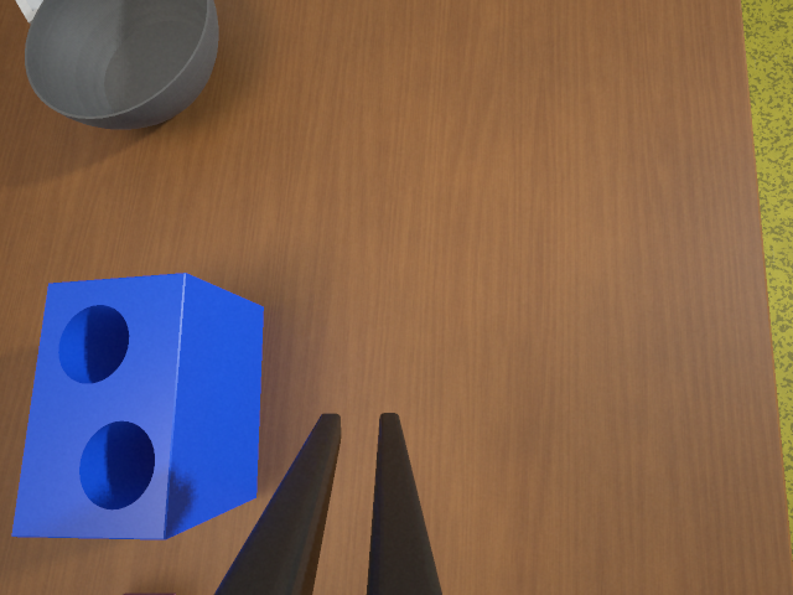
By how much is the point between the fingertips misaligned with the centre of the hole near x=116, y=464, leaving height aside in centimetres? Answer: 9.8
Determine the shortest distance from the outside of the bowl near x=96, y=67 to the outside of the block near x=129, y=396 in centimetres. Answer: 9.7
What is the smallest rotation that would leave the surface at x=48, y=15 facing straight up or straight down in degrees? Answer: 81
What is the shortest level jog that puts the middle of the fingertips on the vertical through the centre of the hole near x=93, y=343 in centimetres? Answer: 11.7
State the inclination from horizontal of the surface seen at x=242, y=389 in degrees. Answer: 90
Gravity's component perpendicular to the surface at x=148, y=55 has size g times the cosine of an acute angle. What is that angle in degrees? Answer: 0
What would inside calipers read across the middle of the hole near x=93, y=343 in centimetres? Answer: 3.1
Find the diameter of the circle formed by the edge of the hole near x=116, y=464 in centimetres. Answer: 3.1
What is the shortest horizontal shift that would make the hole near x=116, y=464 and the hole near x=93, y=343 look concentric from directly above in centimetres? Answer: 4.7
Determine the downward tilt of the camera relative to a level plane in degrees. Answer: 75
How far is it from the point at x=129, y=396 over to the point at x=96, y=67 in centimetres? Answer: 23.3
